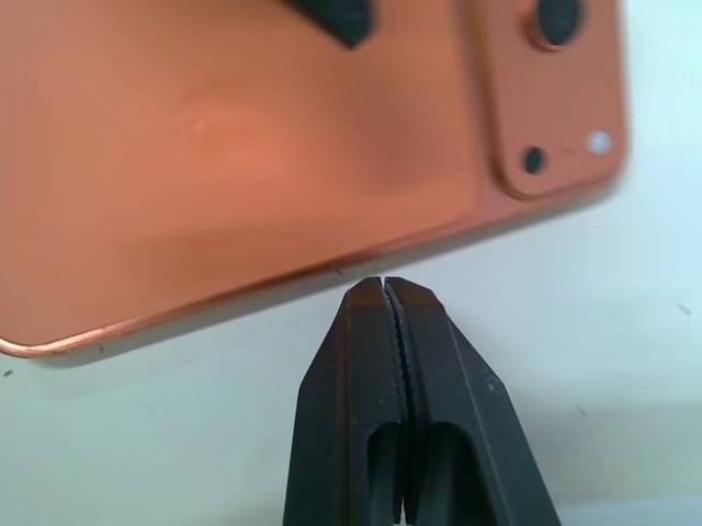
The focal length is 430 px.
depth to the point at 183,132 (meters) = 0.09
depth to the point at 464,378 (meters) = 0.06
depth to the point at 376,295 (meters) = 0.08
